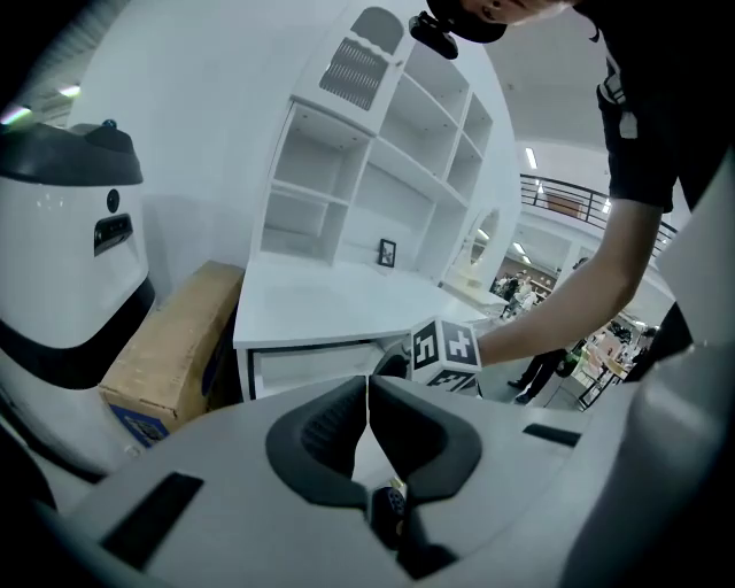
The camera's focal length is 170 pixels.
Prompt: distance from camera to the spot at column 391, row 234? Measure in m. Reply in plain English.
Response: The spot at column 391, row 234 lies at roughly 1.042 metres from the camera.

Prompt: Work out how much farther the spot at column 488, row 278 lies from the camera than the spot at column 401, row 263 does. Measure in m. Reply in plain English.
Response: Along the depth axis, the spot at column 488, row 278 lies beyond the spot at column 401, row 263 by 0.964 metres.

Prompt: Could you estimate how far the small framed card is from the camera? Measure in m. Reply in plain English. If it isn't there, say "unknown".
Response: The camera is separated from the small framed card by 1.064 metres.

